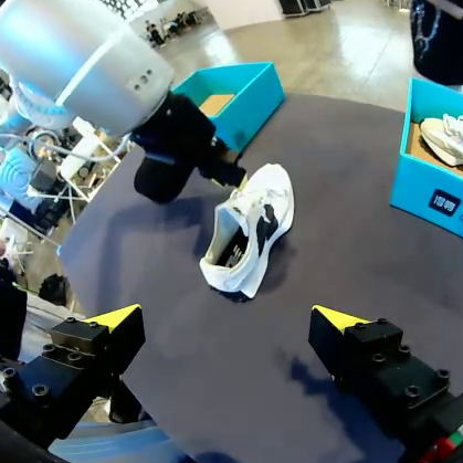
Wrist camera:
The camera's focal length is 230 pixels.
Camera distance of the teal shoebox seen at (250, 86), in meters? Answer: 0.548 m
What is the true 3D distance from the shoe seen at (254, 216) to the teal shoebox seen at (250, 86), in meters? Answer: 0.391 m
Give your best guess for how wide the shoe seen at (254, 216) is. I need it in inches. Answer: 4.9 in
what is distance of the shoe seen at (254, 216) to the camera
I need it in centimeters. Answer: 39.4 cm
